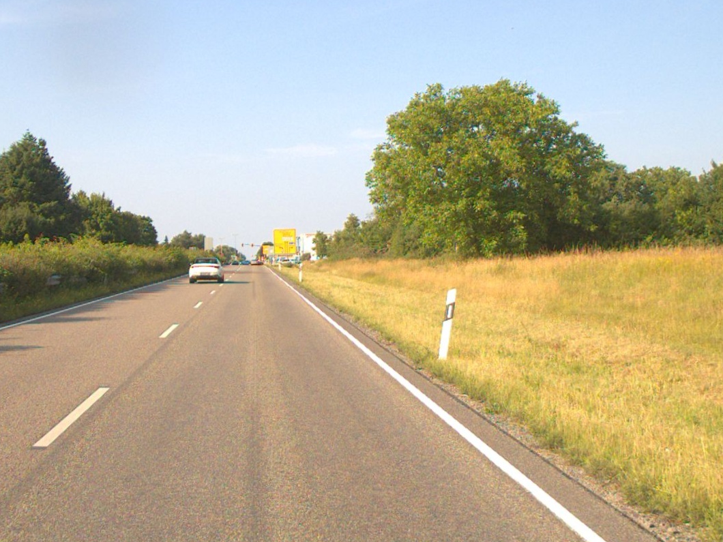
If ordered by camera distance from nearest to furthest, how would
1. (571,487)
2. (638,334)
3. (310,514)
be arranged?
(310,514), (571,487), (638,334)

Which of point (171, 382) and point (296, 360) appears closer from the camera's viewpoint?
point (171, 382)

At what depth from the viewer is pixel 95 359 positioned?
52.6ft

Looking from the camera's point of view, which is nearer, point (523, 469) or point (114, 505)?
point (114, 505)

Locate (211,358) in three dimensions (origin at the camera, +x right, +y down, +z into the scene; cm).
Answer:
(-228, 126, 1657)

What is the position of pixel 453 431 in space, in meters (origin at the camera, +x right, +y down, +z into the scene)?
(0.81, 1.35, 9.82)

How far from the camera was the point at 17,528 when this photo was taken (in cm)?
607

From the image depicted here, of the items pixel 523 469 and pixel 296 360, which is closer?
pixel 523 469

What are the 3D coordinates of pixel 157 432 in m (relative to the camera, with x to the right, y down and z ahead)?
(-1.75, 1.32, 9.38)

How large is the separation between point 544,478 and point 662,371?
27.4 ft

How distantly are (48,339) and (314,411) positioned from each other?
10.3 metres

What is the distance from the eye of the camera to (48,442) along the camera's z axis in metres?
8.85

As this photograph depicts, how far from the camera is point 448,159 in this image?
2377 inches

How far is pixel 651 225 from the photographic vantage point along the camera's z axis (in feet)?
213

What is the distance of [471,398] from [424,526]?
255 inches

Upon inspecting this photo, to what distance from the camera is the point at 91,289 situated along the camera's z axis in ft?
132

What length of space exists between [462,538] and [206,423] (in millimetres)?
4445

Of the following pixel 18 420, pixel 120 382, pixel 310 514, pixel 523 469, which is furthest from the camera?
pixel 120 382

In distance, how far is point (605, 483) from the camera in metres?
7.99

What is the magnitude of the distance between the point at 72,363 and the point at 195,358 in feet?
6.41

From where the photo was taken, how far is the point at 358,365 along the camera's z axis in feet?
51.5

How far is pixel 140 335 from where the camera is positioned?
2086cm

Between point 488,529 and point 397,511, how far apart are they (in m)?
0.61
